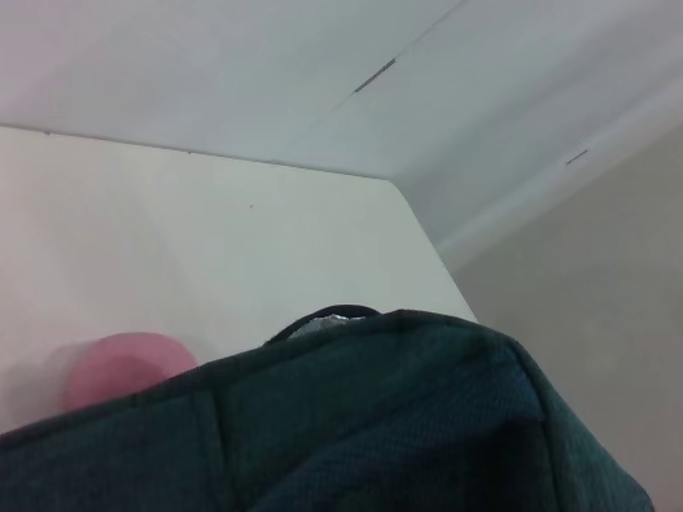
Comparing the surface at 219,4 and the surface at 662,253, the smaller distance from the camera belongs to the surface at 219,4.
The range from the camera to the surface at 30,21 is 15.2 in.
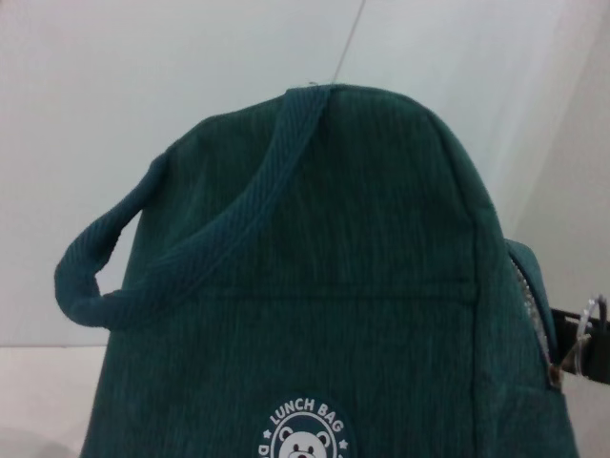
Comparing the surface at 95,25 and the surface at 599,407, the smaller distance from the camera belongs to the surface at 95,25.
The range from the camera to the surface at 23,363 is 16.7 in.
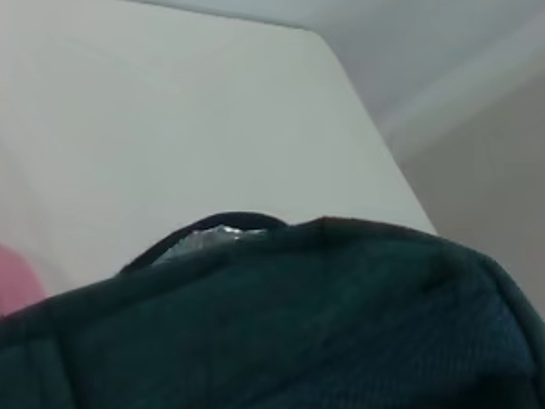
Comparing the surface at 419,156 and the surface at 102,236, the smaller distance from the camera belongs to the surface at 102,236.
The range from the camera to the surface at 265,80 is 31.0 in.
